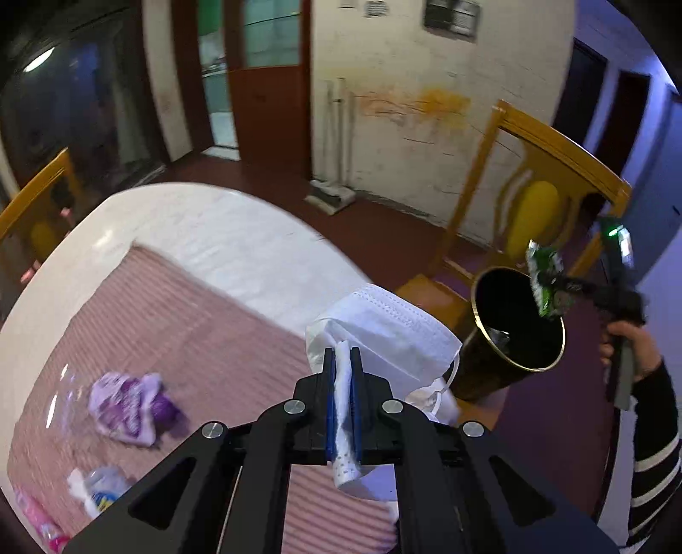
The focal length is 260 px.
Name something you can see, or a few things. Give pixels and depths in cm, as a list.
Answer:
- white face mask [384,328]: 14.7 cm
- striped cloth [179,324]: 26.3 cm
- bin [482,358]: 40.9 cm
- purple packet [128,405]: 18.1 cm

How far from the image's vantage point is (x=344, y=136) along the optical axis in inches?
56.39

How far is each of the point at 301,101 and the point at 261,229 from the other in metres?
1.485

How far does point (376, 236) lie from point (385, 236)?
0.053 meters

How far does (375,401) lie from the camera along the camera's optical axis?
8.3cm

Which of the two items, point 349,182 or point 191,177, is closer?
point 349,182

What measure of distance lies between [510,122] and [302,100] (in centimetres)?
137.2

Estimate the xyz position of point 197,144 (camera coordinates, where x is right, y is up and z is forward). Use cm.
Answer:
(-154.2, 155.6, 222.2)

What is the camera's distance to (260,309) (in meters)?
0.282

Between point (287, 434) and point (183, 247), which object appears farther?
point (183, 247)

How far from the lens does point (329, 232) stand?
1504 mm

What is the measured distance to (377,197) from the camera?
5.484 ft

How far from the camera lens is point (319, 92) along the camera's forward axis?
1257 millimetres

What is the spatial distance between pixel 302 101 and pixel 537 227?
151.8 centimetres

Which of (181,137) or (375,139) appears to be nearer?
(375,139)

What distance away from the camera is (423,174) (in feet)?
4.500

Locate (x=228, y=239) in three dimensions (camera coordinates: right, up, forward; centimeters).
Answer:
(-15.9, 6.9, 34.9)

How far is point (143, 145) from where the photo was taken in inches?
72.80
